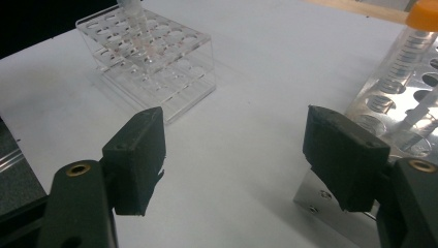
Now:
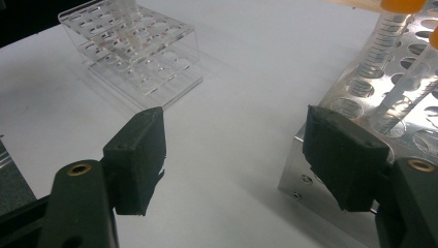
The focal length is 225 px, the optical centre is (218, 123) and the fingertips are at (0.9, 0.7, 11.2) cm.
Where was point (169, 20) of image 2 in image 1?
[186, 29]
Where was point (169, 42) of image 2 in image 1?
[186, 52]
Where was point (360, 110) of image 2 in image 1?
[379, 124]
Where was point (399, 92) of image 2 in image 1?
[423, 110]
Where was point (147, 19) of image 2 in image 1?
[163, 27]
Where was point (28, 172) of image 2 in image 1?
[42, 174]
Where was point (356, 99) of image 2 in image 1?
[378, 116]
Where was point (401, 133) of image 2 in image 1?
[423, 151]
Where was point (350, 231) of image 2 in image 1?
out of view
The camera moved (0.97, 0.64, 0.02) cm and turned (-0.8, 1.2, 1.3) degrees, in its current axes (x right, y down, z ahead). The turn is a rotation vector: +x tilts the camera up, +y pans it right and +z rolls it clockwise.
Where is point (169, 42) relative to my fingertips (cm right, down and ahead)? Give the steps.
Same point in image 1: (186, 52)
Lens distortion: small
With the camera's turn undone = (186, 52) rotated by (0.8, -1.2, -1.3) degrees = (179, 49)
Disparity in x = 179 - 169 = 10 px
Pixels from centre = 179 - 218 = -39 px
Depth = (focal length * move right - pixels from centre * move ahead) / disparity = (225 * 0.97 - (-39) * 0.02) / 10 = (218.25 - (-0.78)) / 10 = 219.03 / 10 = 21.9 cm
Right of the camera = (x - centre x) * depth / focal length = (169 - 218) * 21.9 / 225 = -4.8 cm
Down from the camera = (y - centre y) * depth / focal length = (42 - 123) * 21.9 / 225 = -7.9 cm
Offset = (right, down, depth) - fingertips = (-4.8, -7.9, 21.9) - (0.9, 0.7, 11.2) = (-5.7, -8.6, 10.7) cm
Would the fingertips close on that exact spot? no
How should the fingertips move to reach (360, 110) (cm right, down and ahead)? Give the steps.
Same point in image 1: (379, 124)
Lens distortion: small, but the shift is too small to rely on once the turn is undone
Depth by eye ≈ 14.1 cm
Right of the camera = (x - centre x) * depth / focal length = (360 - 218) * 14.1 / 225 = 8.9 cm
Down from the camera = (y - centre y) * depth / focal length = (110 - 123) * 14.1 / 225 = -0.8 cm
Offset = (right, down, depth) - fingertips = (8.9, -0.8, 14.1) - (0.9, 0.7, 11.2) = (8.0, -1.5, 2.9) cm
Would the fingertips close on that exact spot? no
